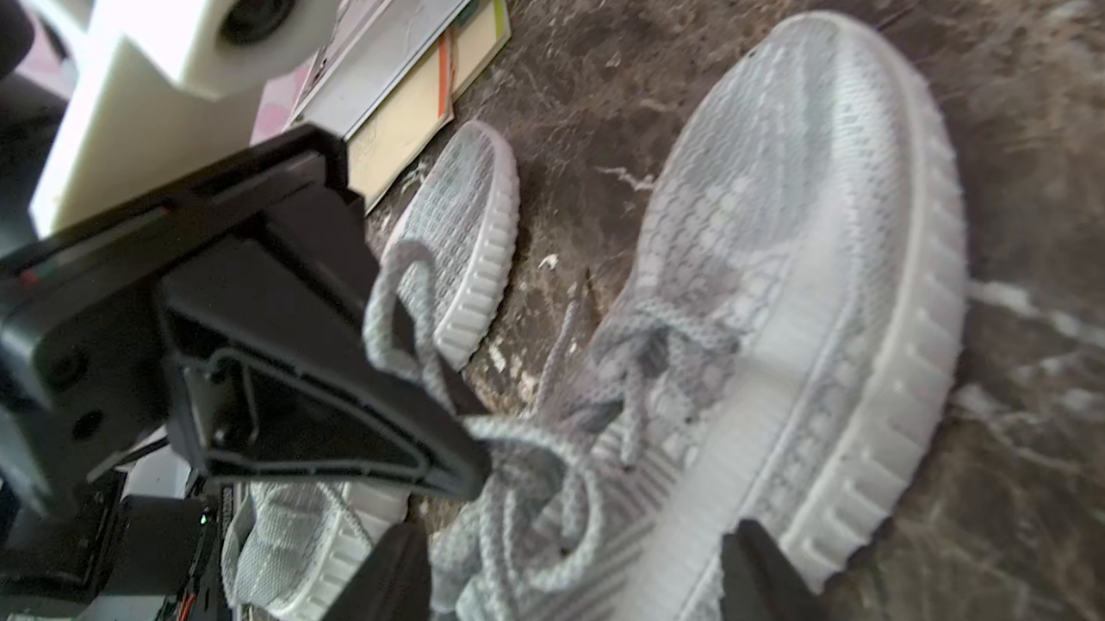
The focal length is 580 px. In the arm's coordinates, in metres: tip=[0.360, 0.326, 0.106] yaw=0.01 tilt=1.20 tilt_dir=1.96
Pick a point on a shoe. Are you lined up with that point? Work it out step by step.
Shoe: at (751, 400)
Spot straight below the gripper: (815, 588)
Offset right in the image ≈ 0.010 m, ignoring height (the point only appears left of the landing spot because of the viewpoint)
Offset up in the image ≈ 0.035 m
Image right, in the arm's axes = (cos(yaw), sin(yaw)) = (cos(0.01), sin(0.01)) = (1.000, 0.010)
Image up, in the arm's axes = (-sin(yaw), cos(yaw)) = (-0.010, 1.000)
Move = offset right × image right + offset up × image up = 0.010 × (1.000, 0.010) + 0.035 × (-0.010, 1.000) = (0.010, 0.035) m
Goal = tip + move = (0.360, 0.326) + (0.010, 0.035) = (0.370, 0.361) m
Length of the move = √(0.010² + 0.035²) = 0.036 m
Lined up (within 0.02 m)? 0.036 ≥ 0.02, so no
